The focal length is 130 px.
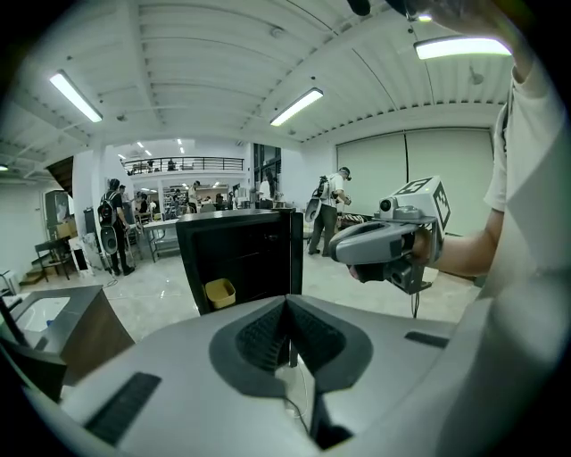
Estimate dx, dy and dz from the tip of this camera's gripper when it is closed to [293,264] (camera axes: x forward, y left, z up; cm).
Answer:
(44.5, -2.6, -9.8)

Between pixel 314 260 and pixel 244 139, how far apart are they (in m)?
3.347

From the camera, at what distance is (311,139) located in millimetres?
3540

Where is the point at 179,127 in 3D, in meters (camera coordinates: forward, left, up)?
(2.136, 2.376, 2.298)

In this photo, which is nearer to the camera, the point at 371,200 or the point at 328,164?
the point at 371,200

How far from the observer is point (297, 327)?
3.35 inches

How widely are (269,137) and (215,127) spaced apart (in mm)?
1445

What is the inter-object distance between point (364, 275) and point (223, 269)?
52.4 cm

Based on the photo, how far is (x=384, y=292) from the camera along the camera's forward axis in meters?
1.415

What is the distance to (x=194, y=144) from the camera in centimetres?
429.7

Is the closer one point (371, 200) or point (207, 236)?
point (207, 236)

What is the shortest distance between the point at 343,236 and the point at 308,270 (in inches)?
83.51

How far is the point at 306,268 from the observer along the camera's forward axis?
2.192 metres

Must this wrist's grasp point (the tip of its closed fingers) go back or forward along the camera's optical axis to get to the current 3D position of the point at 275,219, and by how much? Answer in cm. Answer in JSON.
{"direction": "forward", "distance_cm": 38.3}

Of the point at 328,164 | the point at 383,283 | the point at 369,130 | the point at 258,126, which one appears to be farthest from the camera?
the point at 328,164

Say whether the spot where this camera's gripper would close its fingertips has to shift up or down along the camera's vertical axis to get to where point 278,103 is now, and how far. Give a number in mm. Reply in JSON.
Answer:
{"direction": "up", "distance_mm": 2379}

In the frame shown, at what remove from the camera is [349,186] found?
320.9 cm

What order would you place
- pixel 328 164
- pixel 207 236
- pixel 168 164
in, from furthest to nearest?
pixel 168 164 > pixel 328 164 > pixel 207 236

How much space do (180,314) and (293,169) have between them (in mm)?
4606

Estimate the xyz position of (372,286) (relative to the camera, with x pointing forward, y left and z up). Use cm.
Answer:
(155.8, -118.4, -79.0)

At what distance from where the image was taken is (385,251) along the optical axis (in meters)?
0.124

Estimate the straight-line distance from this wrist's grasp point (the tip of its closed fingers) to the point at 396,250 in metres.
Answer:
0.119

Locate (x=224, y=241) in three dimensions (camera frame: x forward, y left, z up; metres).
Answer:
(0.488, 0.232, -0.048)

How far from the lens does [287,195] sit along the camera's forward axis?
4.765 metres

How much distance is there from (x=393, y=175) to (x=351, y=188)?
1.085 m

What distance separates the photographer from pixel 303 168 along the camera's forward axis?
400.2 centimetres

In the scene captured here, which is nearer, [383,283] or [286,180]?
[383,283]
